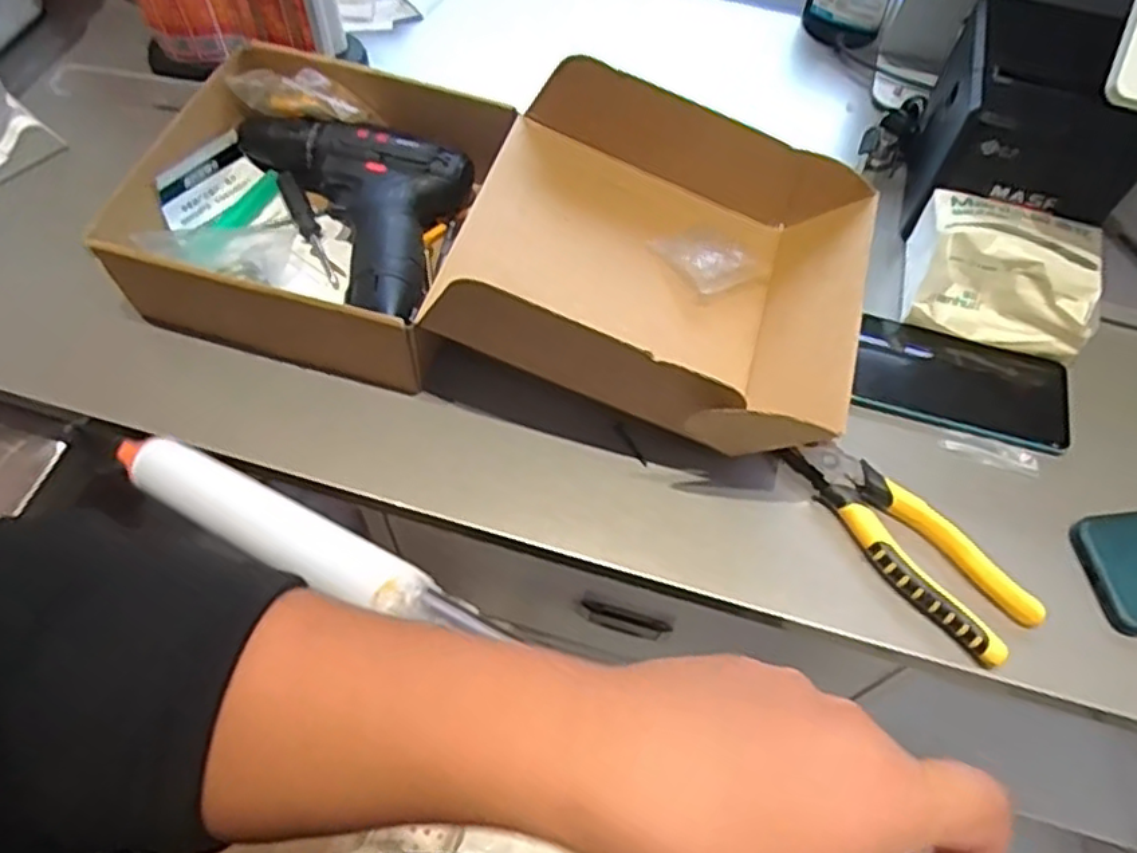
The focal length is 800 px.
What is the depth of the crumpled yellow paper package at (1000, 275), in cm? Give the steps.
Edge pixels: (904, 250), (1102, 295)
Physical size ~ 14.4 cm
Apparent size = sqrt((1102 - 904)**2 + (295 - 250)**2) = 203 px
Distance = focal length * physical size / apparent size = 800 * 14.4 / 203 = 56.7 cm
